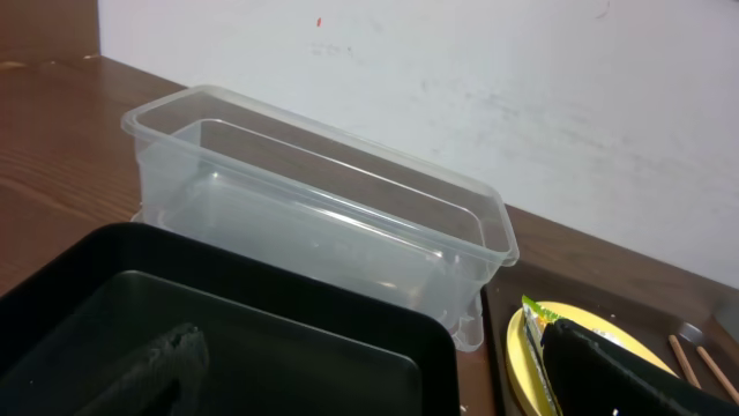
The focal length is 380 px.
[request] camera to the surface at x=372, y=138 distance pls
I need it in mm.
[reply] Its depth is about 601 mm.
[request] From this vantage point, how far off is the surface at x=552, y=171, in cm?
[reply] Depth: 58.1 cm.
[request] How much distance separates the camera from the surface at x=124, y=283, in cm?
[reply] The surface at x=124, y=283 sits about 27.2 cm away.
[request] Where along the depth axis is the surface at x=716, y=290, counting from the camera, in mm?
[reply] The depth is 593 mm.
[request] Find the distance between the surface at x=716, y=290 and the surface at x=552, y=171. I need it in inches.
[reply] About 13.0 in.
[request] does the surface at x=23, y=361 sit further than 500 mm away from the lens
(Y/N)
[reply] N
